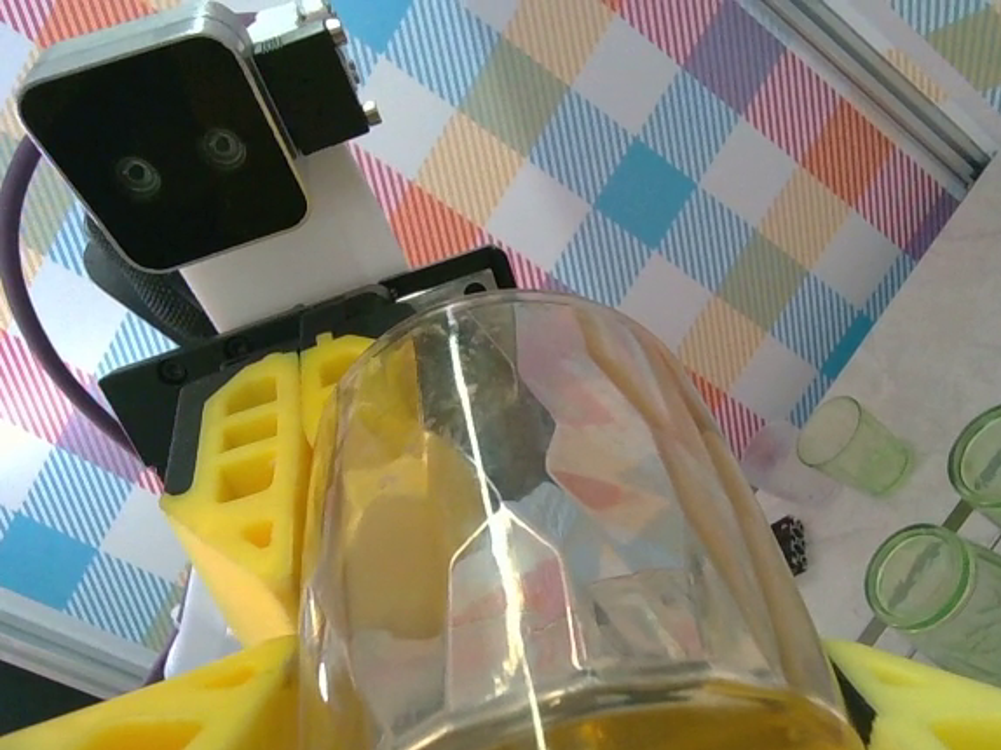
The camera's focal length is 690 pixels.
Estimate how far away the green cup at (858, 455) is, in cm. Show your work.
Actual size: about 9.7 cm
Endpoints: (813, 417), (897, 488)
Apparent size = sqrt((897 - 813)^2 + (488 - 417)^2) = 110 px
Distance = focal length * actual size / apparent size = 690 * 9.7 / 110 = 60.8 cm
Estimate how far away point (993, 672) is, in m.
0.348
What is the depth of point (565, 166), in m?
0.736
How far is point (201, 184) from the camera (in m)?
0.141
